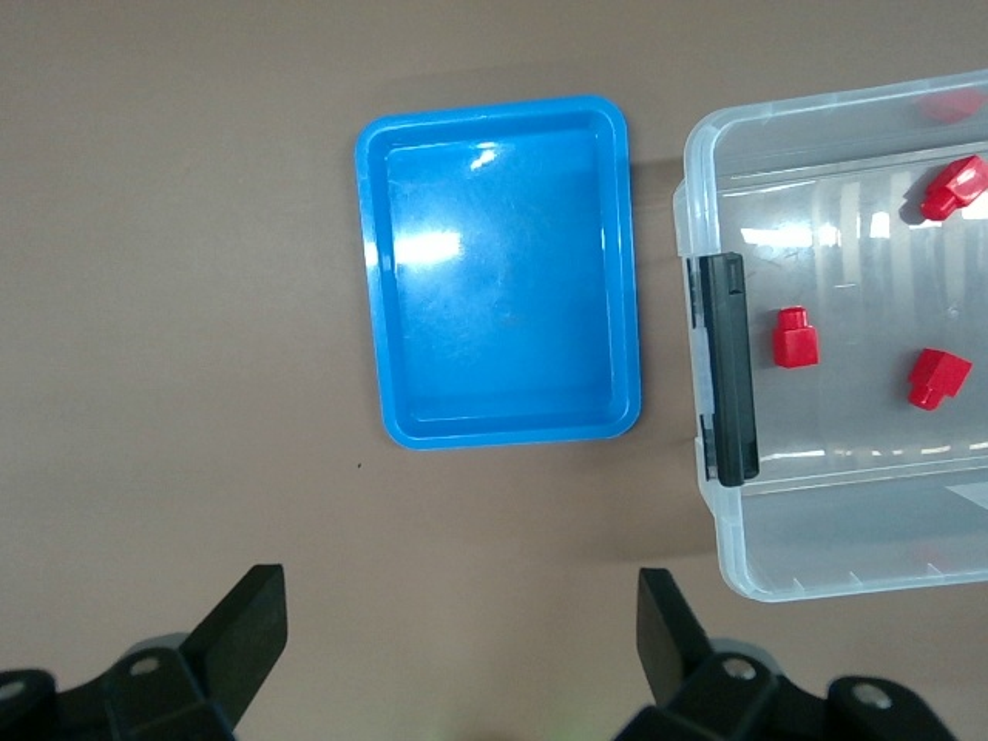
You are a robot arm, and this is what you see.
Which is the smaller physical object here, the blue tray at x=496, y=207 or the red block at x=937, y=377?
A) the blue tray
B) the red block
B
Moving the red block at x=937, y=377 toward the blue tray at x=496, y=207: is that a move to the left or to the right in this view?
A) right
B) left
B
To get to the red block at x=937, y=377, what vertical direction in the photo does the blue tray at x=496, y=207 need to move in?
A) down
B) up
A
